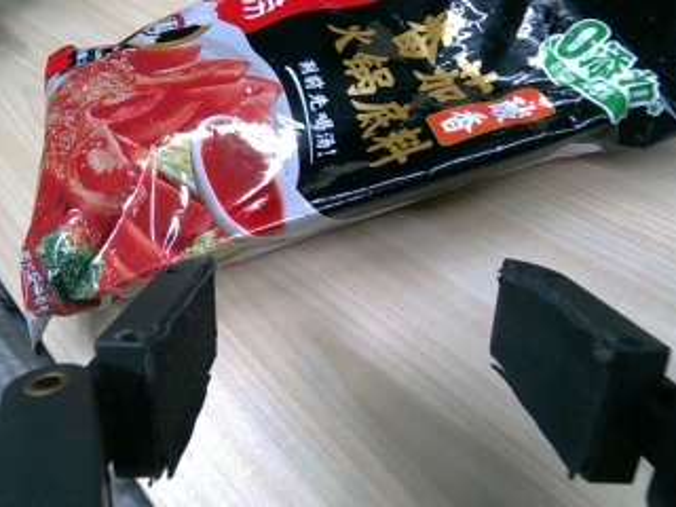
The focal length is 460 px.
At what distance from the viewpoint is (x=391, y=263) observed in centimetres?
14.9

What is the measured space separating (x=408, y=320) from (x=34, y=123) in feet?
0.75

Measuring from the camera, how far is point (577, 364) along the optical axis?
7.5cm

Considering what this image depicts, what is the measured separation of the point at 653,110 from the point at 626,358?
9.0 centimetres

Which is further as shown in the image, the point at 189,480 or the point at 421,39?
the point at 421,39

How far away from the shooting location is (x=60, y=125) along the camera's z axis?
15.6 cm

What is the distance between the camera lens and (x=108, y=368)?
0.211 feet

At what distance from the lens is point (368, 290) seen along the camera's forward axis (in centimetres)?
14.7

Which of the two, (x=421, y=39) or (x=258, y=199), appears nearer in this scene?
(x=258, y=199)

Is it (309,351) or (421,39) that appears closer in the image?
(309,351)

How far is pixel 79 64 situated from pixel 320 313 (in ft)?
0.46

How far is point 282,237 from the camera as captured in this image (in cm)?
13.8

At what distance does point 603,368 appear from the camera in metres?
0.07

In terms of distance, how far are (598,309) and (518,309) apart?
0.052ft

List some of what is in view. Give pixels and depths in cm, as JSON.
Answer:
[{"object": "packet", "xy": [307, 127], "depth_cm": 14.4}]

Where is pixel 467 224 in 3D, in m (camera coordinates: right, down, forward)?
(0.041, -0.009, 0.149)

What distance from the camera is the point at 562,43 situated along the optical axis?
143mm

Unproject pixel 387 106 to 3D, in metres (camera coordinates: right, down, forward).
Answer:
(0.016, -0.047, 0.149)
